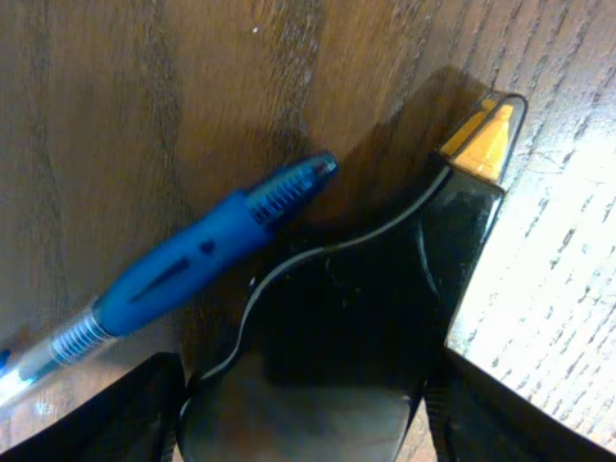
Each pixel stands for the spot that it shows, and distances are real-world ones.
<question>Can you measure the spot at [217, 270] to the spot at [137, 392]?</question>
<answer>2.6 cm</answer>
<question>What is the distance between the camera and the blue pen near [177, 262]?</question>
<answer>7.9 cm</answer>
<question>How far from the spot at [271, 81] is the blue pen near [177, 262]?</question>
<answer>3.8 cm</answer>
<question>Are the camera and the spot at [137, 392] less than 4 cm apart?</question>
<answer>nope</answer>
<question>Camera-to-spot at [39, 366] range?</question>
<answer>9.6 cm</answer>
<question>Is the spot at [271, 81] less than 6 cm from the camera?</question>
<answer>nope</answer>
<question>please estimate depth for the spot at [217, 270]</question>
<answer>8.0 cm</answer>
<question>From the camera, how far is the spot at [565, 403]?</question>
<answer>10.0 cm</answer>
